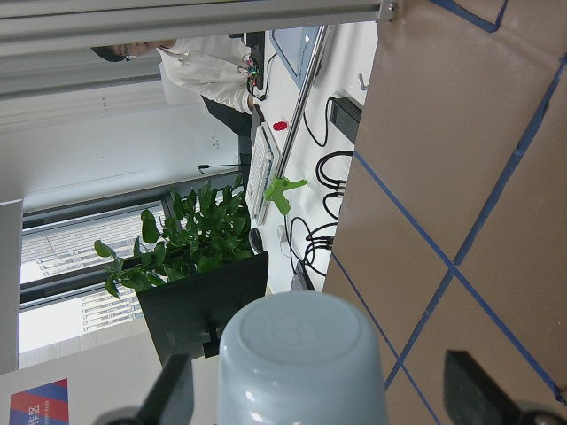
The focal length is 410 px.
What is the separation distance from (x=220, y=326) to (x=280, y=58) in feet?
2.37

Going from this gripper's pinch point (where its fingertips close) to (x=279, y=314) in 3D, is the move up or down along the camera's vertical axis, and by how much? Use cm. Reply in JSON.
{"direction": "up", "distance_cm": 2.4}

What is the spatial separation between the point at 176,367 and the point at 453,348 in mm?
476

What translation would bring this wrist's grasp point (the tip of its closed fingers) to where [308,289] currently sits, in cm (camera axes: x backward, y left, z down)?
(-99.1, -5.4, 15.7)

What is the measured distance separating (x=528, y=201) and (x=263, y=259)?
0.72 m

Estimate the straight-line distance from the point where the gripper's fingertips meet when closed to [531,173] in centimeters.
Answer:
30.2

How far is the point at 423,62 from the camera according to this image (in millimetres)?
452

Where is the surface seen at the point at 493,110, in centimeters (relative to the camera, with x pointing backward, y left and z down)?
(-38.2, -19.4, -9.5)

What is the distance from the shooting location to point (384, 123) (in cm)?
54.7

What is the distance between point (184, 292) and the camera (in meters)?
0.97

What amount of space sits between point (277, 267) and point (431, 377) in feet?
3.01

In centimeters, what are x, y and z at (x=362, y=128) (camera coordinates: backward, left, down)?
(-59.9, -11.2, -12.2)

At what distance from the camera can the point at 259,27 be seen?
0.41 m

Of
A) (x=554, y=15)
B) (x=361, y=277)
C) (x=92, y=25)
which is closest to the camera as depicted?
(x=554, y=15)

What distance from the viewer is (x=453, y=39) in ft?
1.33

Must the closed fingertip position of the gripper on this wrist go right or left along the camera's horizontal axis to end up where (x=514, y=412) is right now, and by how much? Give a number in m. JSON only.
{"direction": "right", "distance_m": 0.049}

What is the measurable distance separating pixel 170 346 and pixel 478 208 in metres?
0.94

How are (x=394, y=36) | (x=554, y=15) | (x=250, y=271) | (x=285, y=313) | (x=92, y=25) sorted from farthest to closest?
(x=250, y=271), (x=394, y=36), (x=92, y=25), (x=554, y=15), (x=285, y=313)

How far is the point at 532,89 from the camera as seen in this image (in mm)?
341

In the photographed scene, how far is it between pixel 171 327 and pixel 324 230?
48.0 centimetres

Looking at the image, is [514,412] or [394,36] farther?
[394,36]

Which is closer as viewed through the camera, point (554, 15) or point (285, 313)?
point (285, 313)

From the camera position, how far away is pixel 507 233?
1.313ft

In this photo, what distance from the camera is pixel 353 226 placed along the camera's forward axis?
69.4 centimetres

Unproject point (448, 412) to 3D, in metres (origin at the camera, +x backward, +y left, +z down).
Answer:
(-0.142, -0.057, 0.069)

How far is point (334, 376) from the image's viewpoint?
0.11m

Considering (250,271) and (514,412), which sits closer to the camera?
(514,412)
